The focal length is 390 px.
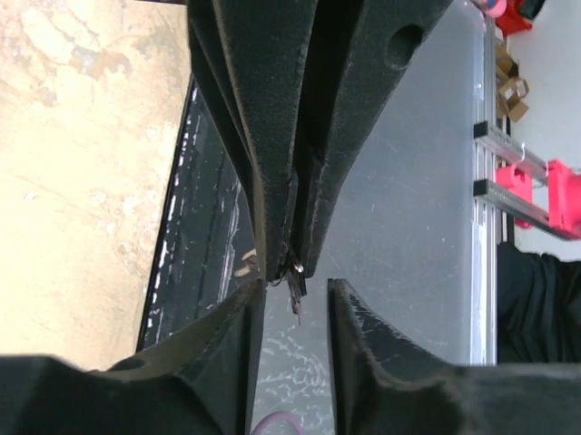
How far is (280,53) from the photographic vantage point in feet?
0.25

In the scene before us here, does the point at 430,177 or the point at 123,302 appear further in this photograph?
the point at 430,177

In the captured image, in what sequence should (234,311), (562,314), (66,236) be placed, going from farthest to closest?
(562,314) → (66,236) → (234,311)

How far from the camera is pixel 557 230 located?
80.7 centimetres

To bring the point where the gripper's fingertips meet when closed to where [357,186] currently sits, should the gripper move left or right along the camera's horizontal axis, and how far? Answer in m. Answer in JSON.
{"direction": "right", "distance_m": 0.084}

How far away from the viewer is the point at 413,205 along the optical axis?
0.56 meters

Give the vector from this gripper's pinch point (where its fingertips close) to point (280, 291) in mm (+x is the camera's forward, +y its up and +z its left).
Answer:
(265, -52, 12)

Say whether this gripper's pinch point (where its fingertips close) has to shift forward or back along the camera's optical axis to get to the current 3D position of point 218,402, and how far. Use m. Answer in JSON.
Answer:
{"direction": "back", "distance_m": 0.075}

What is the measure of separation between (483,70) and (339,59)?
2.653 ft

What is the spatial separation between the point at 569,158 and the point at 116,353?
8.496 feet

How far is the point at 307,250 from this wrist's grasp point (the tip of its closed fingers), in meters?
0.04

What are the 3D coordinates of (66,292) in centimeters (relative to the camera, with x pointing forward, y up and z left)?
(30.9, -5.8, 17.1)

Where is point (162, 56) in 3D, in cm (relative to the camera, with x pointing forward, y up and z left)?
(37.8, 15.2, 12.1)

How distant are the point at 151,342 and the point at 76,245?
0.327ft

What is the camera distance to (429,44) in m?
0.65

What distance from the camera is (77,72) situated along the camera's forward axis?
33.3cm

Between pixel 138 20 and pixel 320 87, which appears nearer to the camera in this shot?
pixel 320 87

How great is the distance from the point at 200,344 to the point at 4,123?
0.30 metres

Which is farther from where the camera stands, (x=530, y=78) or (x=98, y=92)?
(x=530, y=78)

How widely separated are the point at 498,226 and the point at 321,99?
2.392ft

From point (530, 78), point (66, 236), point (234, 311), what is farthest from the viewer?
point (530, 78)

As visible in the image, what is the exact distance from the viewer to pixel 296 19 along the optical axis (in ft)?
0.23

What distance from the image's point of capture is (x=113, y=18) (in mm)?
356

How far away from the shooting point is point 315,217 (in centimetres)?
10.9

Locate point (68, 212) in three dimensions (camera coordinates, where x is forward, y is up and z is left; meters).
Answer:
(0.316, 0.004, 0.173)

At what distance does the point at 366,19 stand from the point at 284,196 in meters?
0.05

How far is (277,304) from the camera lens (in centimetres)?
40.8
